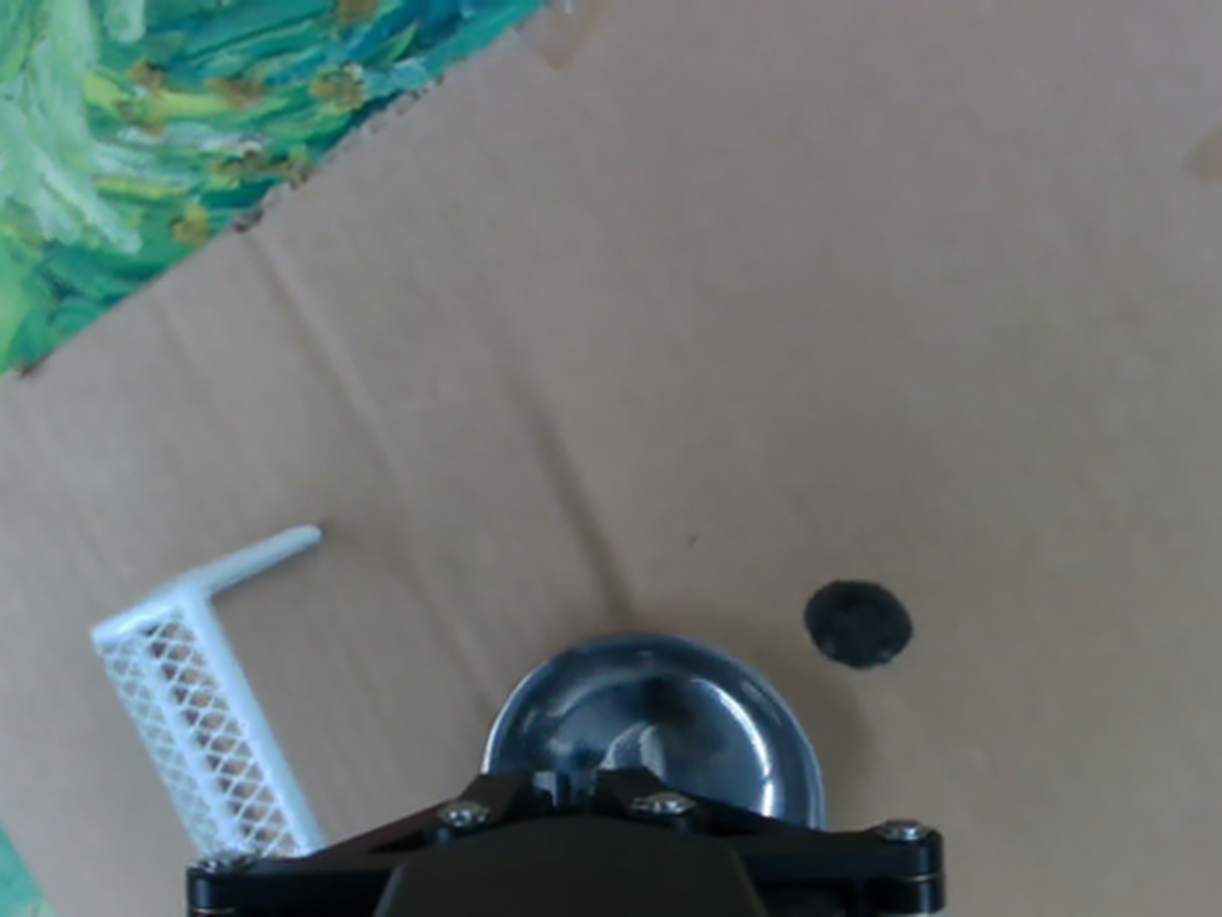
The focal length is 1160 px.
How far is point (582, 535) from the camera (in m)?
0.277
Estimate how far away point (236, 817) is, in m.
0.248
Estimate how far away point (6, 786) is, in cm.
32.3
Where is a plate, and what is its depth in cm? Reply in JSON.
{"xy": [654, 734], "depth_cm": 26.7}
